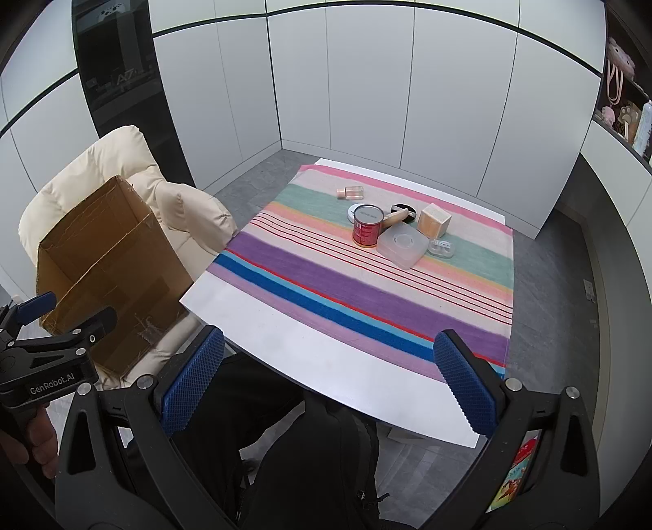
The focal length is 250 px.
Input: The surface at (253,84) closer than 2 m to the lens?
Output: yes
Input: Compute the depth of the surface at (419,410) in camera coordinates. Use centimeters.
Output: ~27.6 cm
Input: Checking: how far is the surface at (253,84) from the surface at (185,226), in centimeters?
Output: ~116.6 cm
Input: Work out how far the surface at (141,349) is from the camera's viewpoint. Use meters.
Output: ~0.355 m
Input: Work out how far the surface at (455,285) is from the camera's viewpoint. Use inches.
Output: ~15.7 in
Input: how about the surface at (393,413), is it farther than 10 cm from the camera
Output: yes
